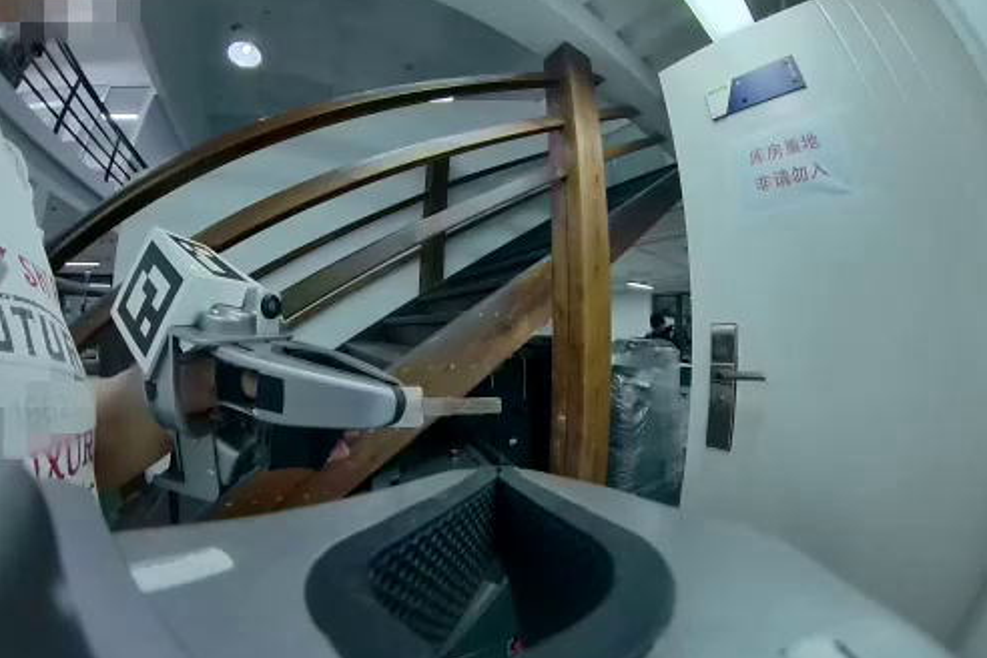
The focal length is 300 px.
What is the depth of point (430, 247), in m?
2.248
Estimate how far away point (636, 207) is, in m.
1.522
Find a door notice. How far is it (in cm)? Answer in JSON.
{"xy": [767, 175], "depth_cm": 60.2}
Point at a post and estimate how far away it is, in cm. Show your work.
Location: (580, 217)
Endpoints: (552, 264), (608, 263)
Apparent size = √((608 − 552)² + (264 − 263)²) = 56 px
Actual size ≈ 20.5 cm
Depth = focal length × actual size ÷ apparent size = 300 × 20.5 ÷ 56 = 109.8 cm
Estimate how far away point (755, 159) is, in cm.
62.3
